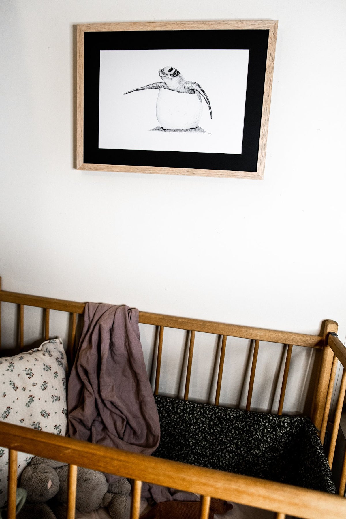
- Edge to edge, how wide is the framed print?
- 0.5m
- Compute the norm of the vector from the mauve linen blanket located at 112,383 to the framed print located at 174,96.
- 0.8m
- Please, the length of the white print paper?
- 0.4m
